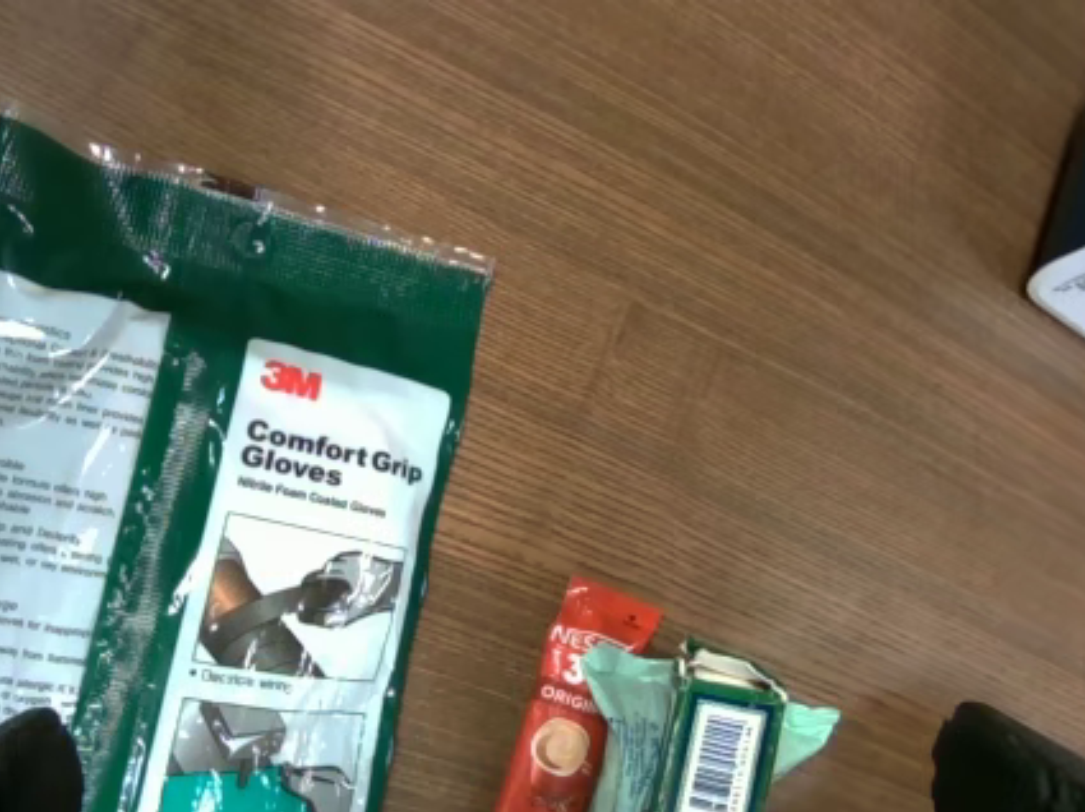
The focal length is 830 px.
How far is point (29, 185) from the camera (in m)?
0.212
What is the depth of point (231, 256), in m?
0.228
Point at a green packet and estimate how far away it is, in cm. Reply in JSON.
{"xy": [185, 412], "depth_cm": 21.2}
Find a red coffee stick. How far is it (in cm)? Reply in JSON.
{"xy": [603, 616], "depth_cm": 25.5}
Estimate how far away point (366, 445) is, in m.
0.229
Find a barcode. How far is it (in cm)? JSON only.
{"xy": [723, 729], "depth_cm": 20.1}
